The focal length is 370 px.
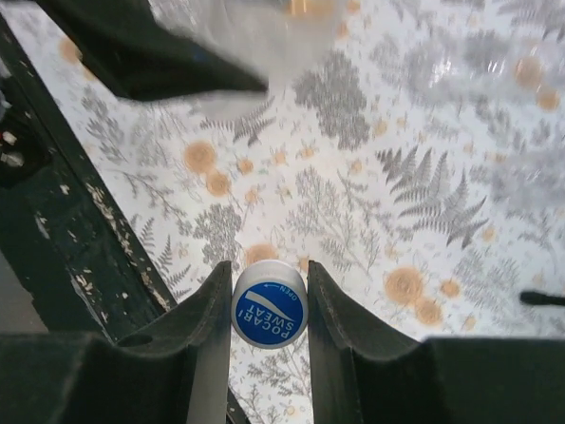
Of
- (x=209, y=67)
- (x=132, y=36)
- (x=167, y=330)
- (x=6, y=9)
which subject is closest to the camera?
(x=167, y=330)

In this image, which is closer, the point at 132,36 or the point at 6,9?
the point at 132,36

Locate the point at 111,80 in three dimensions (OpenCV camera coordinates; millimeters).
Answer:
(-91, -70, 197)

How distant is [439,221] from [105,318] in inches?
16.29

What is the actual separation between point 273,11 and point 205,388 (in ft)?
1.651

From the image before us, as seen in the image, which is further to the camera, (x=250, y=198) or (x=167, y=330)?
(x=250, y=198)

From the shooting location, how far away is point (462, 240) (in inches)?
17.71

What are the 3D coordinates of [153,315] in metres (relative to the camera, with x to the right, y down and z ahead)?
(-0.153, 0.122, 0.434)

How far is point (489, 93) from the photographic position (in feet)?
1.554

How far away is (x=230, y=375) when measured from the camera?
10.2 cm

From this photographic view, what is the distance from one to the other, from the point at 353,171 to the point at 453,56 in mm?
199

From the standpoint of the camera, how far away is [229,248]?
0.442 metres

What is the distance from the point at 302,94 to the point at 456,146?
201 millimetres

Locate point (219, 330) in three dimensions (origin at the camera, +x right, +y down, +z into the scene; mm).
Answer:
(-14, 27, 85)

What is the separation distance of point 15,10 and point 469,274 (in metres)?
0.655

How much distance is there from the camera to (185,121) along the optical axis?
0.460 m

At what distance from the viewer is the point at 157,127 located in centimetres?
45.8

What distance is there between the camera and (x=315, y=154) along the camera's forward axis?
18.06 inches

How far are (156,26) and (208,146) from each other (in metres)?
0.292

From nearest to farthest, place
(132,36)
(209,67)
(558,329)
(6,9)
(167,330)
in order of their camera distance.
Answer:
(167,330), (132,36), (209,67), (558,329), (6,9)

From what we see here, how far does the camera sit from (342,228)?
44.8 cm

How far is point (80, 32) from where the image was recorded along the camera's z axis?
0.519 feet
